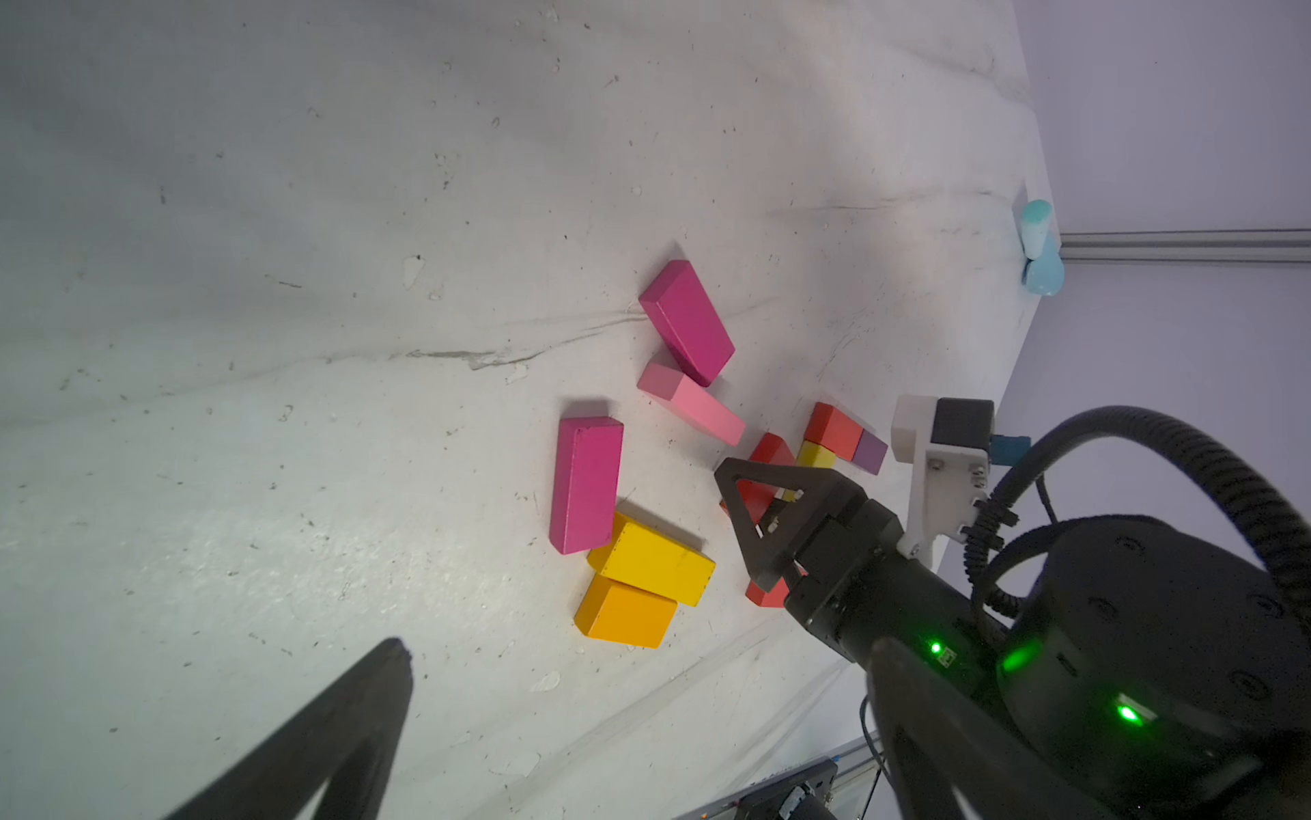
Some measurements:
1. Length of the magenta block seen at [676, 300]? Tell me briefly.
2.4 inches, roughly.
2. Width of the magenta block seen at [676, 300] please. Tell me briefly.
Something like 1.3 inches.
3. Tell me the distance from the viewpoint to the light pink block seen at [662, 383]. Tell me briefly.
I'd say 9.1 inches.
